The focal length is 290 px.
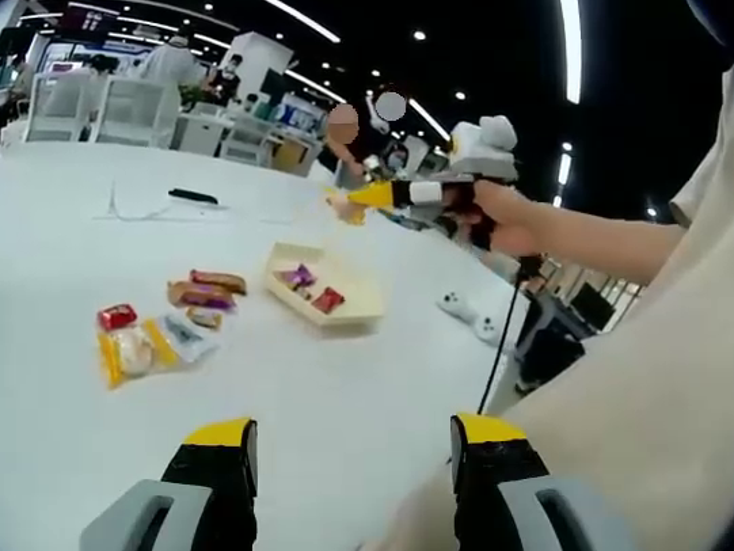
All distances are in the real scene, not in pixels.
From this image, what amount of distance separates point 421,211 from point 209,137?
9.191 feet

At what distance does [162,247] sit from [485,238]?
44.5cm

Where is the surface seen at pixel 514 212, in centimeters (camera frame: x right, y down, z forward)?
(15.3, -6.6, 26.6)

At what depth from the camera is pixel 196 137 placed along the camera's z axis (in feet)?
7.09

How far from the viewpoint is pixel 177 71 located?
53.58 inches

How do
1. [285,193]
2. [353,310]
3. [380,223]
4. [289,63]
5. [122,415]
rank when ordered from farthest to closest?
[289,63], [380,223], [285,193], [353,310], [122,415]

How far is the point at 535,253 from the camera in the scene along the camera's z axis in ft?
0.90

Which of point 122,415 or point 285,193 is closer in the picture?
point 122,415

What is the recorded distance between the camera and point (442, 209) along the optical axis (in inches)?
11.89

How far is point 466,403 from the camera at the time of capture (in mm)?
395

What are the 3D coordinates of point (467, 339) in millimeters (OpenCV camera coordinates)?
(228, 143, 612)

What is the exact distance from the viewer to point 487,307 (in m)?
0.94

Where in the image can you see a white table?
(30, 401)

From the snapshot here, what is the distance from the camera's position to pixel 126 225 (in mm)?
341

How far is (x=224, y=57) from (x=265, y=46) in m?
0.82

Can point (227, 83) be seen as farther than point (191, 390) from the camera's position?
Yes

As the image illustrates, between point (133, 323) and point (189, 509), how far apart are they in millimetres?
264

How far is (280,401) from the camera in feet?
0.83

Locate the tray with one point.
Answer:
[362,308]
